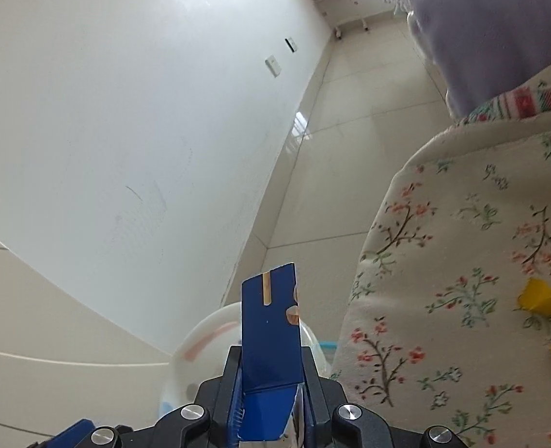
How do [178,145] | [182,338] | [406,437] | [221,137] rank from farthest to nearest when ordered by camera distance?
[221,137], [178,145], [182,338], [406,437]

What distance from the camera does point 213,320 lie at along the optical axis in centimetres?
30.5

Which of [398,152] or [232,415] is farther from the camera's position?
[398,152]

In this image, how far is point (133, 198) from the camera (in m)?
0.529

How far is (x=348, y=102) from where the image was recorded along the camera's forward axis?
1247 millimetres

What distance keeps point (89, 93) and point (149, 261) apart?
0.367 metres

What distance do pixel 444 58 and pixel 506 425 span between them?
0.828 ft

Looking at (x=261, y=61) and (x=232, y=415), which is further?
(x=261, y=61)

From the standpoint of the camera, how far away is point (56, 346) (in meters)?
0.262

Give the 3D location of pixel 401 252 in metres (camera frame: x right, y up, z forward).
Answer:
(0.099, -0.020, 0.220)

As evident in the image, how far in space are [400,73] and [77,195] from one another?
1.402m

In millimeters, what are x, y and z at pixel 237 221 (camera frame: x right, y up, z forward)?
(-98, 8, 776)

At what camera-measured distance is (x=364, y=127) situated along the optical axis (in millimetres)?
1029

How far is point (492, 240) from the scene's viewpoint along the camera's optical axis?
181 mm

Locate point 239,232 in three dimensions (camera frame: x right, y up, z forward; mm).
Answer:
(-93, -21, 775)

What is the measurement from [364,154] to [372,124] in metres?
0.193

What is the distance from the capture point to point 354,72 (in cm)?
150.0

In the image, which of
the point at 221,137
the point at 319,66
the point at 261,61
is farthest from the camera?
the point at 319,66

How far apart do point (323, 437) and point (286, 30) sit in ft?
5.755

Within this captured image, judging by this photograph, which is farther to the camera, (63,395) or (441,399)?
(63,395)

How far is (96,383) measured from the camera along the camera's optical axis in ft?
0.944

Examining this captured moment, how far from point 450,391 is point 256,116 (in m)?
0.955

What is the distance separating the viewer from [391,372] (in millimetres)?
166
